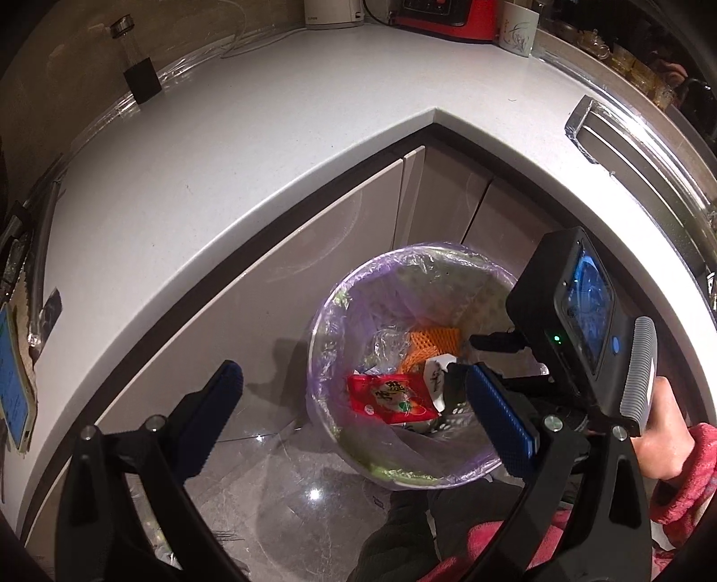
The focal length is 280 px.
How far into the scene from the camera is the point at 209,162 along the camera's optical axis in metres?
0.185

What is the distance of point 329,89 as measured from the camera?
0.756 ft

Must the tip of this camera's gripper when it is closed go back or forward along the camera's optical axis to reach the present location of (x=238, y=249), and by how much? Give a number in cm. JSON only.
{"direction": "forward", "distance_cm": 4.9}

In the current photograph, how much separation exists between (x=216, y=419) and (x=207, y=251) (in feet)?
0.340

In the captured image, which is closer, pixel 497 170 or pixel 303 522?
pixel 497 170

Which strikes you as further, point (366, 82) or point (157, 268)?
point (366, 82)

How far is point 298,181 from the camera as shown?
0.550ft

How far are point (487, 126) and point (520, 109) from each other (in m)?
0.091

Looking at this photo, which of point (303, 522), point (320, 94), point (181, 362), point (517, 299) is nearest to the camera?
point (517, 299)

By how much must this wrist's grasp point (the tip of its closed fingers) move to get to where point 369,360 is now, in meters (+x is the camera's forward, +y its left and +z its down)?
(0.293, -0.025, 0.073)

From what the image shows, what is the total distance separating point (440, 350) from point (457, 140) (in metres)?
0.322

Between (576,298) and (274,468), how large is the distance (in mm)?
974

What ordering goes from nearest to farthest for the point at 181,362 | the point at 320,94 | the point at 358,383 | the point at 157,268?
1. the point at 157,268
2. the point at 181,362
3. the point at 320,94
4. the point at 358,383

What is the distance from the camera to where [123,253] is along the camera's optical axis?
153mm

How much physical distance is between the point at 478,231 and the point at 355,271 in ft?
0.504

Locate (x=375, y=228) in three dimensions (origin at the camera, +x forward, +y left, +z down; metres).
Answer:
(0.317, -0.026, -0.074)

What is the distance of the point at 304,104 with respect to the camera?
0.709ft

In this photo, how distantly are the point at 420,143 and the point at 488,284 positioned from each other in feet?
0.595

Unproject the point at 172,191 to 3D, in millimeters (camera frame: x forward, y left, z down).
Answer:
(175, 144, -80)

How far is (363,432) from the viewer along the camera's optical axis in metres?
0.259

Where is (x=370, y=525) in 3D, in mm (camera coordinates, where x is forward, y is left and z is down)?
(686, -59, 791)

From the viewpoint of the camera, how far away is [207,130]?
0.704 ft

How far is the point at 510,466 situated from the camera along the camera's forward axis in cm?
6.7

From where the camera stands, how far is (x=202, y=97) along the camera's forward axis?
0.876 ft

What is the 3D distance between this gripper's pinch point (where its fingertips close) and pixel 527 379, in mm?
125

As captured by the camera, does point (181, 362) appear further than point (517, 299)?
Yes

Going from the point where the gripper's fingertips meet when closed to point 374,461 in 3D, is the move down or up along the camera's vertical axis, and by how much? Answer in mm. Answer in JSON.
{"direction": "down", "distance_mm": 125}
